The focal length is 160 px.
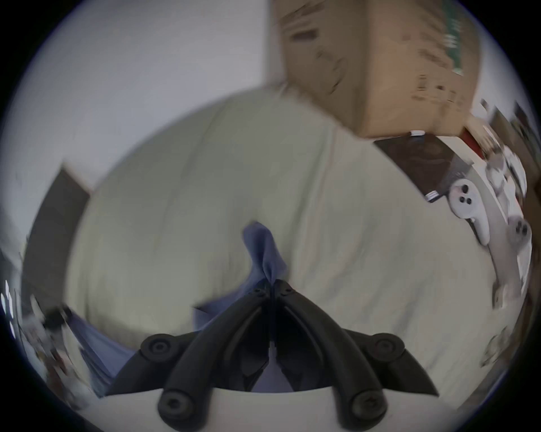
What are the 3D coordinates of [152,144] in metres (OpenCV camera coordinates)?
(-0.498, -0.301, 0.509)

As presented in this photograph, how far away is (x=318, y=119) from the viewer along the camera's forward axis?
0.321 meters

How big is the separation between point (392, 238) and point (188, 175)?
371 mm

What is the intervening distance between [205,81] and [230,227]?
74.9 cm

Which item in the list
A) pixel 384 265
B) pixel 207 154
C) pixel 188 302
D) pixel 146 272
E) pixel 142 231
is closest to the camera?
pixel 384 265

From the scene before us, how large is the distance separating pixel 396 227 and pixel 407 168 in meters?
0.134

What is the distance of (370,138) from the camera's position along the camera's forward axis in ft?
0.862

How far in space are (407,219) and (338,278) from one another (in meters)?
0.131

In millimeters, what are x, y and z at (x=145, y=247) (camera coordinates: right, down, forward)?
(-228, 57, 230)

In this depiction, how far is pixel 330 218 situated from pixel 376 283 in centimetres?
9.7

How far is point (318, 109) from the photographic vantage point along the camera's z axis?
0.356 metres

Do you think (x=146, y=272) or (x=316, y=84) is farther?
(x=316, y=84)

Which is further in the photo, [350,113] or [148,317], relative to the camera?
[350,113]

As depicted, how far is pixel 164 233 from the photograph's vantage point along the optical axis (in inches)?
9.25

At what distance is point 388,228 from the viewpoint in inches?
6.59

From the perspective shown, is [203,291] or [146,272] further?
[146,272]

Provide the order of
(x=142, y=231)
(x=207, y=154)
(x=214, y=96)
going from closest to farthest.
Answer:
(x=142, y=231) < (x=207, y=154) < (x=214, y=96)

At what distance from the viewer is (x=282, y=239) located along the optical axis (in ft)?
0.627

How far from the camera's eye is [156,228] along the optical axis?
0.246 m

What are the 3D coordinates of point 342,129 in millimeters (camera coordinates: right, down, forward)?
(155, -186, 288)

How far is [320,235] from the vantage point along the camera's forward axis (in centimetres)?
18.4

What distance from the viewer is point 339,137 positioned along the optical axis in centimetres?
27.5

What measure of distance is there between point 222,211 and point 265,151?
0.466ft
